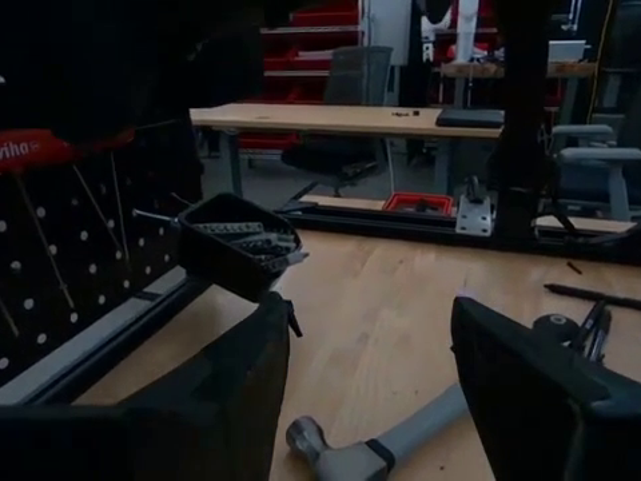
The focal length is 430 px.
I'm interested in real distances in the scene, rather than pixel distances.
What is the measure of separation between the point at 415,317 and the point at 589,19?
11.582ft

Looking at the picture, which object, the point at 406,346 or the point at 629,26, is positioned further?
the point at 629,26

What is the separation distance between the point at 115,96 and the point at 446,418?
0.972 feet

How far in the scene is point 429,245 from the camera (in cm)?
64.9

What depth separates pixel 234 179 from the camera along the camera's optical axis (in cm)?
261.8

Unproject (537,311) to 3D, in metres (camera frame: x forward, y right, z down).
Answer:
(0.472, 0.242, 0.079)

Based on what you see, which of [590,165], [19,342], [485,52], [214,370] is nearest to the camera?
[214,370]

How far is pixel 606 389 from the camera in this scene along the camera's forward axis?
0.199ft

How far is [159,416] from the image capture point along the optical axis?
1.65 inches

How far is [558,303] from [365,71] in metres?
2.358

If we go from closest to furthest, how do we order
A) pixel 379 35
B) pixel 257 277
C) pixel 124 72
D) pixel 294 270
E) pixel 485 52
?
pixel 124 72 < pixel 257 277 < pixel 294 270 < pixel 485 52 < pixel 379 35

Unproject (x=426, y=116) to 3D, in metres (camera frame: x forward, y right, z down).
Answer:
(2.136, 0.529, -0.613)

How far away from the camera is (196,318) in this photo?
1.582 feet

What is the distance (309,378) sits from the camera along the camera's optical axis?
0.385 m

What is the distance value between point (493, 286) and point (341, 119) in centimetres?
174.2

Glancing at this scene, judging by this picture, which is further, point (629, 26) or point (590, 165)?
point (629, 26)

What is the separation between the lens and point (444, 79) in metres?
2.483

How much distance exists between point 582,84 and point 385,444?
3.266m

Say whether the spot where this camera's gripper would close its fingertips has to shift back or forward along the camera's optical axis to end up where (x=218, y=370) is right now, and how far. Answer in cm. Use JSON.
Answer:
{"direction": "back", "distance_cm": 4.1}

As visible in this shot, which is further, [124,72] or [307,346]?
[307,346]

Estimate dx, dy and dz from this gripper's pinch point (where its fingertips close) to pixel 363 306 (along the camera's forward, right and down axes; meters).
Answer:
(0.387, 0.037, 0.056)

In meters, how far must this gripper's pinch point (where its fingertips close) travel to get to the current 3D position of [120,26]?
0.116

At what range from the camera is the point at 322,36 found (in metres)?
3.497

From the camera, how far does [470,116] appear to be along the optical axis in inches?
74.93

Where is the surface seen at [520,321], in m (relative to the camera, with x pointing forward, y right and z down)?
(0.456, 0.215, 0.087)

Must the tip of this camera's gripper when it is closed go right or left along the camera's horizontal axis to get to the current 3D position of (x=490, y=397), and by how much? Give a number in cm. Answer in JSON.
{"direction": "right", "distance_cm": 2.1}

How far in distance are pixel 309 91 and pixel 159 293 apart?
327.5 centimetres
